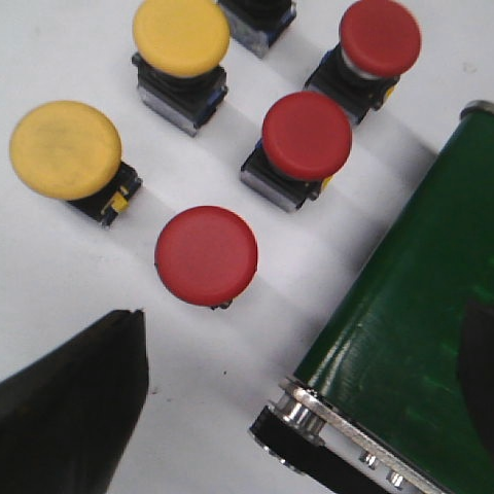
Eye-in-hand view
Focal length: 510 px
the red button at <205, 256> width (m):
0.038
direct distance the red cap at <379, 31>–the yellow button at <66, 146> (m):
0.139
